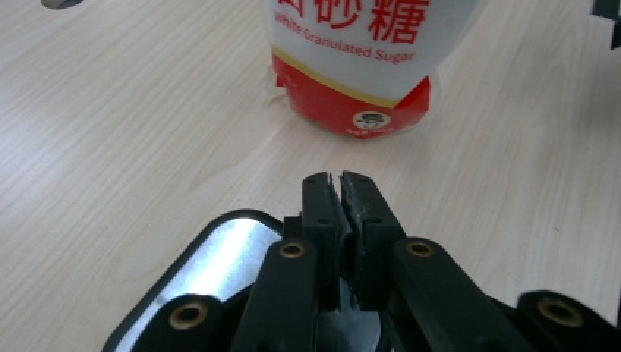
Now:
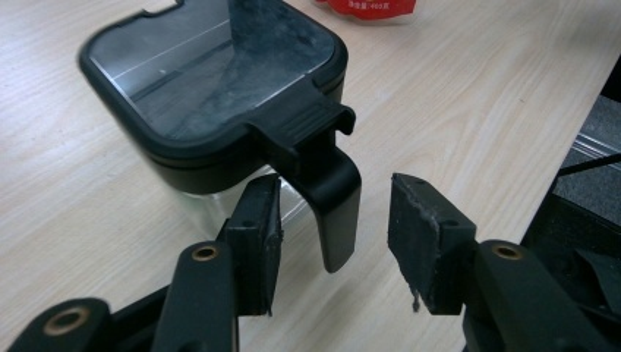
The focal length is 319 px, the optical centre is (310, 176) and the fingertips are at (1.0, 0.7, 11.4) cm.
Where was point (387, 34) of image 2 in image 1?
[392, 151]
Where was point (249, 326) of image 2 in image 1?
out of view
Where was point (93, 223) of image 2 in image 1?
out of view
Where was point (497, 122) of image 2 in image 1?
[538, 270]
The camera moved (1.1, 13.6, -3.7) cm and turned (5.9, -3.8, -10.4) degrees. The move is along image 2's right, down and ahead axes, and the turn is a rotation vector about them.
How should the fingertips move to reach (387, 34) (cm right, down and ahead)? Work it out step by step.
Match in image 1: (392, 151)
Lens distortion: small
Without the rotation = (392, 151) rotated by (-5.9, 3.8, 10.4) degrees = (415, 201)
Parallax in y = 201 - 34 = 167 px
Pixels from centre = 201 - 176 = 25 px
Depth = (focal length * move down - pixels from centre * move ahead) / parallax = (319 * 13.6 - 25 * (-3.7)) / 167 = (4338.4 - (-92.5)) / 167 = 4430.9 / 167 = 26.5 cm
Right of the camera = (x - centre x) * depth / focal length = (387 - 310) * 26.5 / 319 = 6.4 cm
Down from the camera = (y - centre y) * depth / focal length = (34 - 176) * 26.5 / 319 = -11.8 cm
Offset = (right, down, depth) - fingertips = (6.4, -11.8, 26.5) - (1.0, 0.7, 11.4) = (5.4, -12.5, 15.1) cm
Would the fingertips close on that exact spot? no
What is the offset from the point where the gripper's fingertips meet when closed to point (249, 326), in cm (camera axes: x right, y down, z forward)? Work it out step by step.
Match in image 1: out of view, so can't triangulate
Depth: about 14.1 cm
Right of the camera = (x - centre x) * depth / focal length = (249 - 310) * 14.1 / 319 = -2.7 cm
Down from the camera = (y - centre y) * depth / focal length = (326 - 176) * 14.1 / 319 = 6.6 cm
Offset = (right, down, depth) - fingertips = (-2.7, 6.6, 14.1) - (1.0, 0.7, 11.4) = (-3.7, 5.9, 2.7) cm
Would the fingertips close on that exact spot? no
